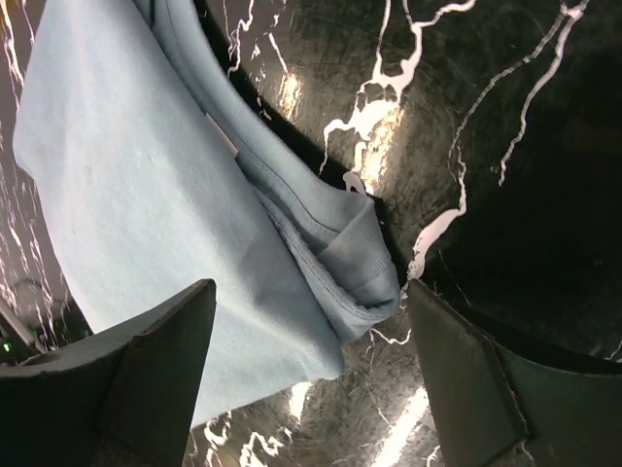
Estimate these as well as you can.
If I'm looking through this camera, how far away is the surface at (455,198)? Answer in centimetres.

Approximately 13.2 centimetres

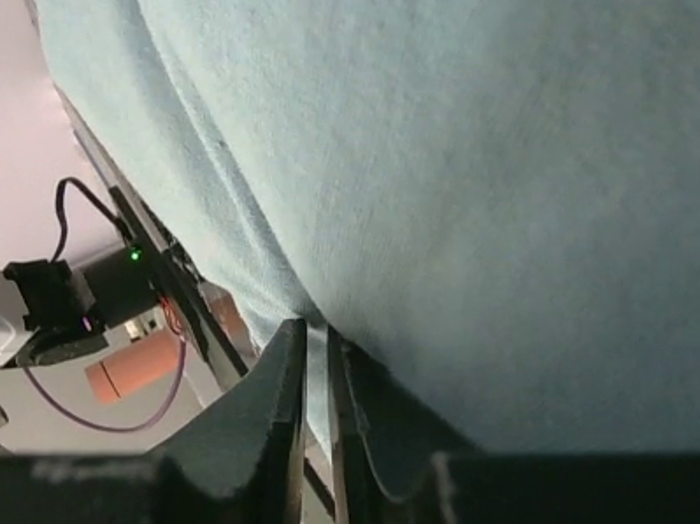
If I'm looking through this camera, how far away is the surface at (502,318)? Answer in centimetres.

Approximately 10.1 centimetres

